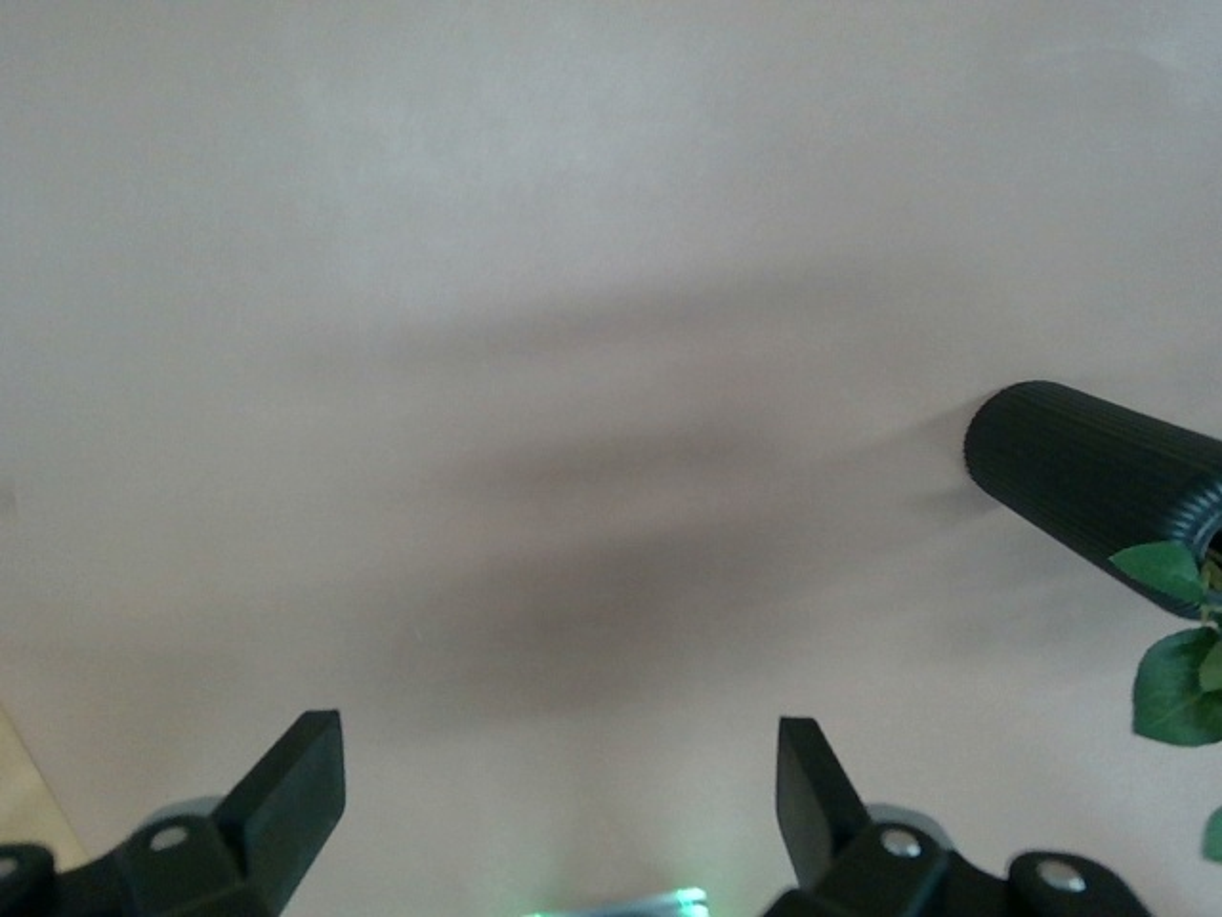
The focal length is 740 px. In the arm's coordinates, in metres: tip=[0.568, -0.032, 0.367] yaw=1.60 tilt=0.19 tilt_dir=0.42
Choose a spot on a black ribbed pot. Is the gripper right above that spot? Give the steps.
Black ribbed pot: pixel (1079, 469)
Where the gripper would land: (555, 394)
Error right in the picture ≈ 0.309 m
Error up in the picture ≈ -0.029 m
Picture right, in the arm's axes = (cos(yaw), sin(yaw)) = (cos(1.60), sin(1.60)) = (-0.029, 1.000)
Picture up, in the arm's axes = (-sin(yaw), cos(yaw)) = (-1.000, -0.029)
Move = error right * picture right + error up * picture up = 0.309 * (-0.029, 1.000) + (-0.029) * (-1.000, -0.029) = (0.020, 0.310) m
New position = tip + move = (0.568, -0.032) + (0.020, 0.310) = (0.588, 0.278) m
Distance to move = sqrt(0.020^2 + 0.310^2) = 0.311 m
Lined up (within 0.02 m)? 0.311 >= 0.02, so no
